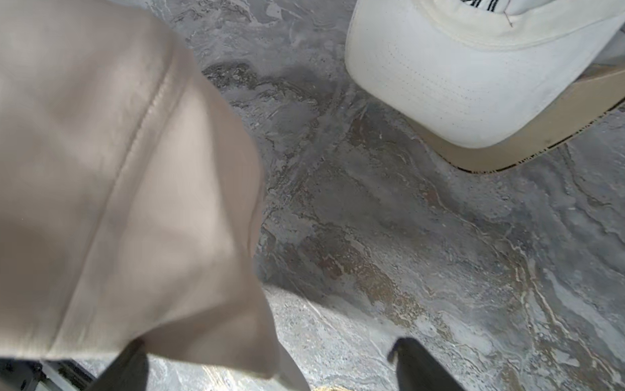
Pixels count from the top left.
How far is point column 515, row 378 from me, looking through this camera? About 28.3 centimetres.
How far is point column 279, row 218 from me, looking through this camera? About 36.8 centimetres.
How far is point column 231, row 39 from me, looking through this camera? About 46.3 centimetres.
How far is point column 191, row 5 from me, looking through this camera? About 50.9 centimetres.
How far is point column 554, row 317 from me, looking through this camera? About 28.8 centimetres.
